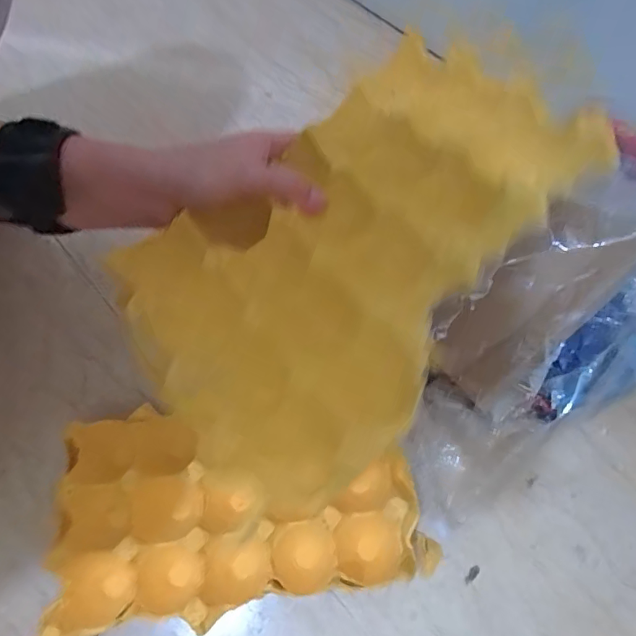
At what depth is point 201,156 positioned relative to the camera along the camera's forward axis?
0.289m

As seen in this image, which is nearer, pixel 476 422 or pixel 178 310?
pixel 178 310

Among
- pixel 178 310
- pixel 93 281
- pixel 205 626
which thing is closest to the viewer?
pixel 178 310

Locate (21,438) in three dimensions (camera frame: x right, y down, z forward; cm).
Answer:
(-27.5, 11.1, 47.5)

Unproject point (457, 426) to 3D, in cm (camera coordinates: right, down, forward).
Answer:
(12.1, 9.3, 42.0)

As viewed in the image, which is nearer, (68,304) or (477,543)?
(477,543)

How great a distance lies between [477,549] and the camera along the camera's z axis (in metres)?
0.419

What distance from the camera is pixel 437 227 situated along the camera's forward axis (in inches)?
10.36

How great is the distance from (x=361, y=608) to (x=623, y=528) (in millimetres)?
235

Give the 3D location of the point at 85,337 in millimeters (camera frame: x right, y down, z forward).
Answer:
(-233, 18, 505)

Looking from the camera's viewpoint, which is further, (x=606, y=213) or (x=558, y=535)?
(x=558, y=535)

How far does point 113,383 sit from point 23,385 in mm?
84

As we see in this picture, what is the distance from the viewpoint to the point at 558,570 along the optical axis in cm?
41.0

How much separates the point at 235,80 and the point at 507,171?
47.2 centimetres

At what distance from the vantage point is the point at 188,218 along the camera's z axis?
0.307 metres

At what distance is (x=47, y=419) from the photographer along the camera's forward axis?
47.9 cm

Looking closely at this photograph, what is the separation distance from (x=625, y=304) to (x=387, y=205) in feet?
0.760

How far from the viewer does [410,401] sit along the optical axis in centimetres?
23.7

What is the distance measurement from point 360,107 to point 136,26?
0.506 metres

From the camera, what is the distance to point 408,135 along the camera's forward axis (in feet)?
0.983

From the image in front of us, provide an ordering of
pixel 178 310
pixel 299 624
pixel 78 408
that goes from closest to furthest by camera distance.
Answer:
pixel 178 310 < pixel 299 624 < pixel 78 408

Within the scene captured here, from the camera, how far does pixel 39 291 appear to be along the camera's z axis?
52.1cm

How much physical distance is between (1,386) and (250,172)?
363mm
